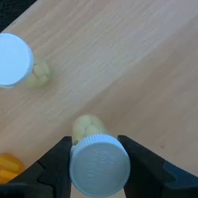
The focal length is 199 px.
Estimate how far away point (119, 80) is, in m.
0.16
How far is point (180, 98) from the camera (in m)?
0.15
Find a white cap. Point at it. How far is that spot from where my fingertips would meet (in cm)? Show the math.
Where the fingertips would meet: at (94, 145), depth ≈ 11.0 cm
White cap: at (99, 165), depth ≈ 8.1 cm
Forward = object depth - fingertip depth = 8.1 - 11.0 = -2.9 cm
Right of the fingertips ≈ 0.0 cm
Down from the fingertips ≈ 0.3 cm
Distance = sqrt(forward^2 + right^2 + down^2) = sqrt((-2.9)^2 + 0.0^2 + 0.3^2) = 2.9 cm
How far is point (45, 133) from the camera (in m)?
0.16
